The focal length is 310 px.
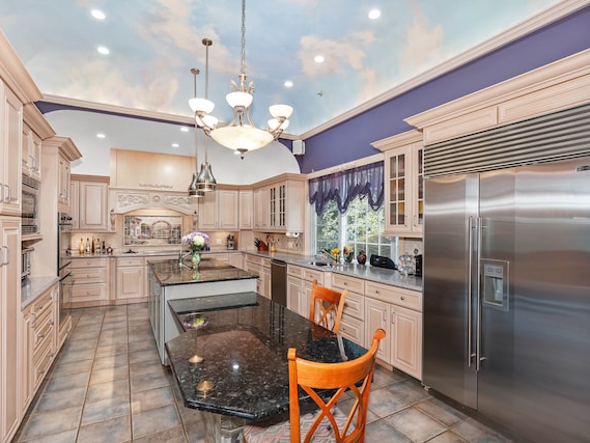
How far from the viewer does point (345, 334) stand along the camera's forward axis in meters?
3.80

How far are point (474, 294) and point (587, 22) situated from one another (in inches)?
84.9

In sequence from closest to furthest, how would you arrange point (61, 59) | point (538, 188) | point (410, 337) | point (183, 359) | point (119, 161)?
point (183, 359) → point (538, 188) → point (410, 337) → point (61, 59) → point (119, 161)

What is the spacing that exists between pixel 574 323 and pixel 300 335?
1612 millimetres

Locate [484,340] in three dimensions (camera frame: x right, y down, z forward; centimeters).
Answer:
(138, 87, 227)

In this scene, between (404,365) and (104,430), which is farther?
(404,365)

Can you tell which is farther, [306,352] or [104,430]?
[104,430]

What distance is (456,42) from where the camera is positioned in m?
3.08

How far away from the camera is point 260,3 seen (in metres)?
3.04

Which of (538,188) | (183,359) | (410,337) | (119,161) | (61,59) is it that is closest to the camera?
(183,359)

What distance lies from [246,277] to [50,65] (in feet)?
12.2

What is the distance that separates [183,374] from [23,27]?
13.9 feet

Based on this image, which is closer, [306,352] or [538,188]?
[306,352]

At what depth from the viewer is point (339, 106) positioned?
481 centimetres

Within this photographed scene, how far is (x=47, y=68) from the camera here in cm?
400

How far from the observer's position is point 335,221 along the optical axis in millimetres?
5221

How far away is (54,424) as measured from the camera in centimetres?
235

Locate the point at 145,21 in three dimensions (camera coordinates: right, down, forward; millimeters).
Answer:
(-1602, -2149, 3346)

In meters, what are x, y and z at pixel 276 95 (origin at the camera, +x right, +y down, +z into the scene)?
(-0.30, -2.03, 5.03)

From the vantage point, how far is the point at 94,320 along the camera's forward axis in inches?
195

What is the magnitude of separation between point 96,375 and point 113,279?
10.4ft

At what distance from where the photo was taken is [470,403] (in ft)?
7.73

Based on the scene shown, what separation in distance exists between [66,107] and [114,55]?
3.58 feet
